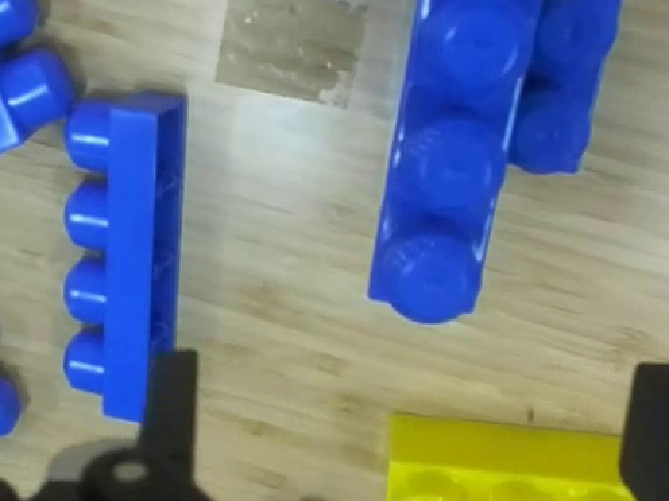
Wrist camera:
The nearer to the camera, of the surface at (278, 419) and the lowest blue block located at (568, 73), is the lowest blue block located at (568, 73).
The estimated distance from the surface at (120, 302) to the lowest blue block located at (568, 73) is 18.1 centimeters.
The surface at (4, 194) is at a depth of 39.3 centimeters.
The surface at (582, 379) has a depth from the camera of 40.2 centimeters.
